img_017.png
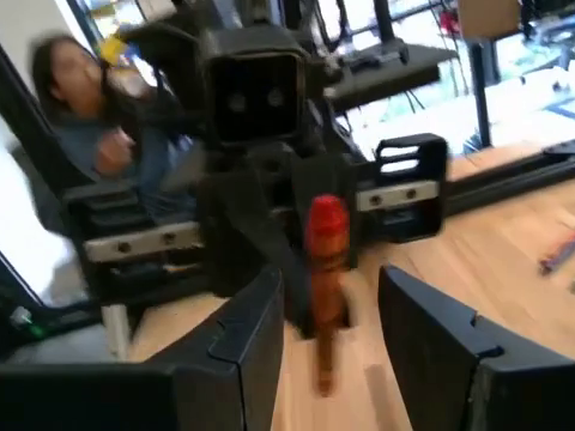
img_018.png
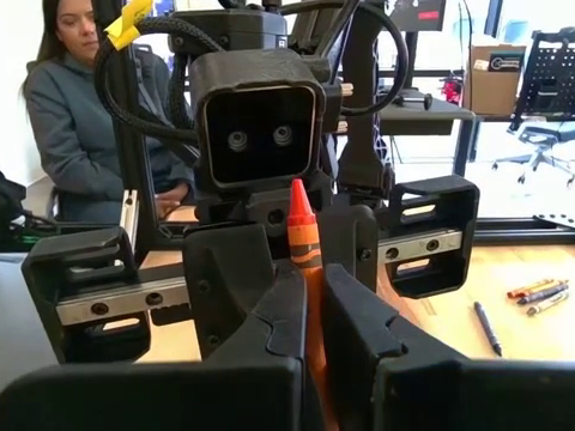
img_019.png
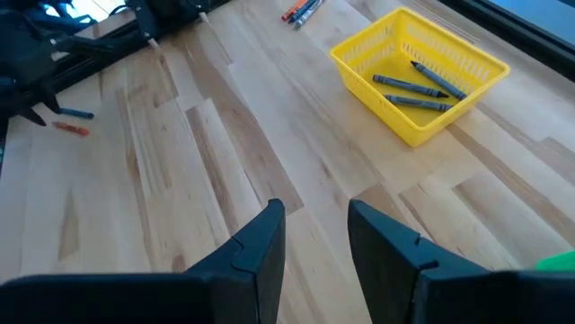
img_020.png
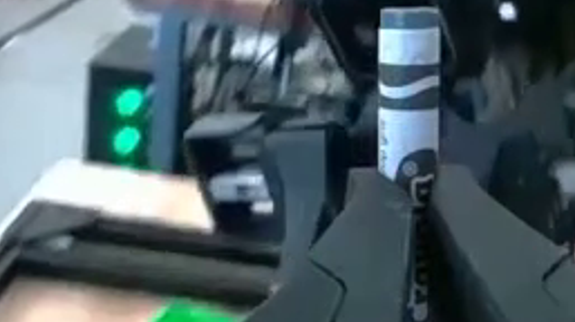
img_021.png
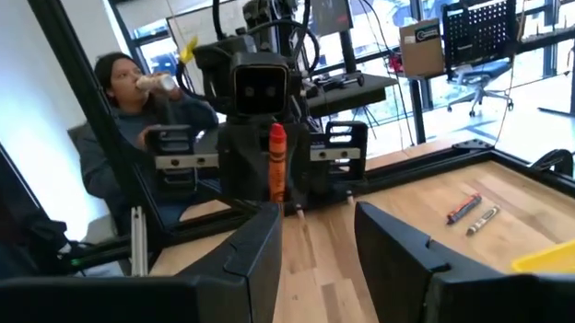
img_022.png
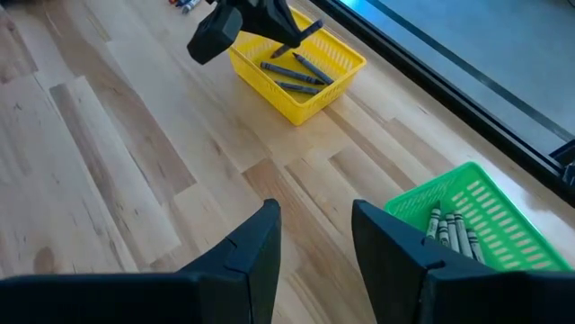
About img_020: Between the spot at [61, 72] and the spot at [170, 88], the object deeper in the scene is the spot at [61, 72].
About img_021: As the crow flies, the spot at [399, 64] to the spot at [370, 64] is 992 mm.
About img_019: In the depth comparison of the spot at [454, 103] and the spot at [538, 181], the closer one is the spot at [538, 181].
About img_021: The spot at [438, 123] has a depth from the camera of 3283 mm.
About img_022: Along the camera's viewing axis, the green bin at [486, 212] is 284 mm out.
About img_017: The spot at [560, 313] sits 373 mm from the camera.
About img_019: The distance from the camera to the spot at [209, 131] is 406 mm.
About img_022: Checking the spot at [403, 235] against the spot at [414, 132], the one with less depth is the spot at [403, 235].
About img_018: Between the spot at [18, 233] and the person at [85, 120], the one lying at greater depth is the person at [85, 120].
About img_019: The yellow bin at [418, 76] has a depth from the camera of 363 mm.
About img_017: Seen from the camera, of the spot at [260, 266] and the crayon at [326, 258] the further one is the spot at [260, 266].
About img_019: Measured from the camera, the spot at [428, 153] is 314 mm away.
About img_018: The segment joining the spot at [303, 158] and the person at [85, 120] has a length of 1203 mm.
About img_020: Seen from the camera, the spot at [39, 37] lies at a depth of 3643 mm.
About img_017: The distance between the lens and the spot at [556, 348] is 342 mm.
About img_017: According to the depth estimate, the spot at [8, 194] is 2369 mm from the camera.
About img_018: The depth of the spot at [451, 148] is 2970 mm.
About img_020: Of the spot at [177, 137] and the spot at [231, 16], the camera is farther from the spot at [177, 137].
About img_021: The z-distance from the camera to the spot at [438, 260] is 63 mm.
